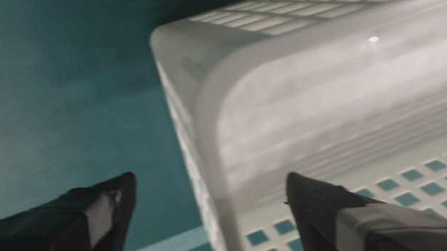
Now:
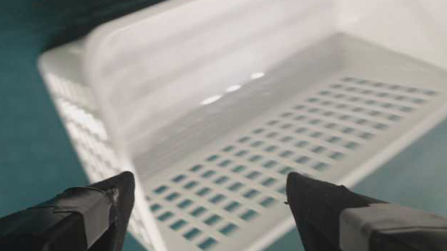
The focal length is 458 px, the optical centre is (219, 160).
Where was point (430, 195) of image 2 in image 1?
out of view
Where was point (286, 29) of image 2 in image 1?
out of view
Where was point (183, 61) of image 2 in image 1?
[341, 61]
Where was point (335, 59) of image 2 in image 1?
out of view
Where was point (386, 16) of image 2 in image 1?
out of view
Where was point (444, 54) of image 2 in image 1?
out of view
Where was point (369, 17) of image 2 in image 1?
out of view
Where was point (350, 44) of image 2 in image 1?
out of view
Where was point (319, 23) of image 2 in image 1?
out of view
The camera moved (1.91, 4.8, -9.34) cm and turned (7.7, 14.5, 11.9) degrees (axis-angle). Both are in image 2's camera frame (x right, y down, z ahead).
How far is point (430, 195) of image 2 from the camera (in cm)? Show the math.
In image 1: out of view, so can't triangulate
Depth by eye ~ 56.6 cm
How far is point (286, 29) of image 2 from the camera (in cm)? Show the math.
In image 1: out of view, so can't triangulate
Depth by eye ~ 37.7 cm
